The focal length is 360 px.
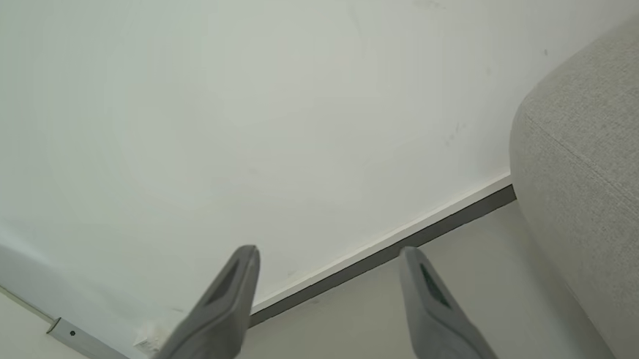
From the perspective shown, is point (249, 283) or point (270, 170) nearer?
point (249, 283)

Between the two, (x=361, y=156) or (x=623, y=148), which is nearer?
(x=623, y=148)

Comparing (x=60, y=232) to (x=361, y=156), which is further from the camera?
(x=60, y=232)

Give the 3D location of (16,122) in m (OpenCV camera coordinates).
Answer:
(-0.604, -0.114, 0.736)

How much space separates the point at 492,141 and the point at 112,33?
2.328 ft

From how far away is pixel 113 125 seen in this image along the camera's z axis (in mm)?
729

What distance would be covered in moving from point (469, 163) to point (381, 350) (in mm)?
416

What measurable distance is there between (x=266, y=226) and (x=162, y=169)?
24.6cm

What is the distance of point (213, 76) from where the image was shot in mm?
674

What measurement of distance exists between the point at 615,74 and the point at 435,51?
0.343 metres

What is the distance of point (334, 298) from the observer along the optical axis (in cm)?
87.1

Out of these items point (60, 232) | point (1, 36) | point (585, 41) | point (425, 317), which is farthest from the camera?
point (60, 232)

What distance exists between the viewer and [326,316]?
837 millimetres

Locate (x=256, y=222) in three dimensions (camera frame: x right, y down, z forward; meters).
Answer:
(-0.145, 0.099, 0.819)

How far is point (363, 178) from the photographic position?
0.749 m

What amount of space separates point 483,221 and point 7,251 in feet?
3.855

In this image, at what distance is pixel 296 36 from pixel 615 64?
0.456 metres

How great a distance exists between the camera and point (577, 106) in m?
0.331

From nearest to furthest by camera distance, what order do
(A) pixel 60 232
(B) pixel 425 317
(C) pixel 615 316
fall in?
(B) pixel 425 317
(C) pixel 615 316
(A) pixel 60 232

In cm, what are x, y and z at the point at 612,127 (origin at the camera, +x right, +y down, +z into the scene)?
(23.6, -4.3, 28.2)

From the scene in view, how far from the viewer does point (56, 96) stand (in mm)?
709

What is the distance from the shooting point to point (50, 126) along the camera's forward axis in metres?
0.738

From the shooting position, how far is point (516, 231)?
27.12 inches
